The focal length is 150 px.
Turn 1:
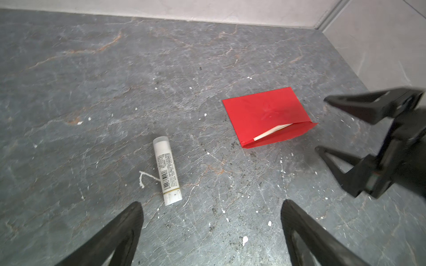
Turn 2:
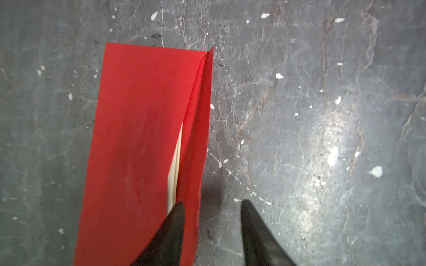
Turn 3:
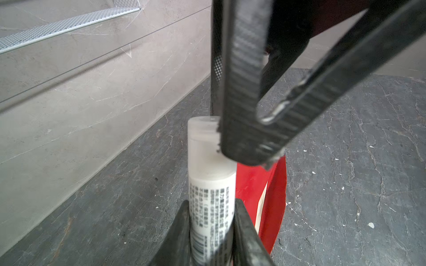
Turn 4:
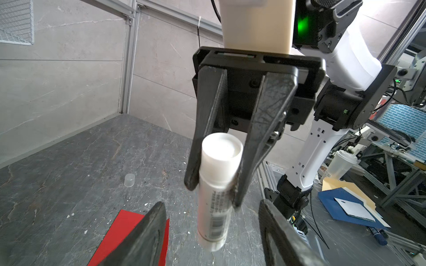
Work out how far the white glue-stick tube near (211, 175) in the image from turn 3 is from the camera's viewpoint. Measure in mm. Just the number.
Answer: 69
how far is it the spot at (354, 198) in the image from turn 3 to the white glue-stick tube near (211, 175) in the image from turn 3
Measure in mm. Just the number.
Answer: 318
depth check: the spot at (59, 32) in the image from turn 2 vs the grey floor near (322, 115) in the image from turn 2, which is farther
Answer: spot at (59, 32) in the image from turn 2
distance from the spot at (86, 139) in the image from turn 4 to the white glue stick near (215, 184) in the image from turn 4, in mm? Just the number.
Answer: 617
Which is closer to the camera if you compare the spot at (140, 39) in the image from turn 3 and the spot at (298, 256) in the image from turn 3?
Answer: spot at (298, 256) in the image from turn 3
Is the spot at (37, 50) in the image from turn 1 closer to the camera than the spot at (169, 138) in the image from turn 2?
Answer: No
